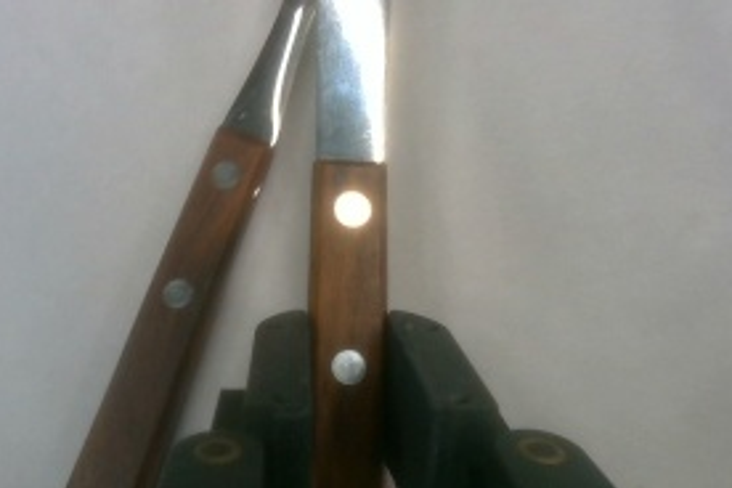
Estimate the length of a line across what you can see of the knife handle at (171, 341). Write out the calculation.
True span ≈ 1.4 cm
Opposite edges: (132, 325), (196, 352)
Span in pixels = √((196 - 132)² + (352 - 325)²) = 69 px
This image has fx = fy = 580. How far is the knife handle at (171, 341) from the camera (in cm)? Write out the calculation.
Depth = focal length × true span / span in pixels = 580 × 1.4 / 69 = 11.8 cm
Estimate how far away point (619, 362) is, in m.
0.12
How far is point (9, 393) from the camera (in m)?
0.13
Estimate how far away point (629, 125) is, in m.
0.13
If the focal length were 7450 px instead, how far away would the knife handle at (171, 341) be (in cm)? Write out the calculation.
Depth = focal length × true span / span in pixels = 7450 × 1.4 / 69 = 151.2 cm
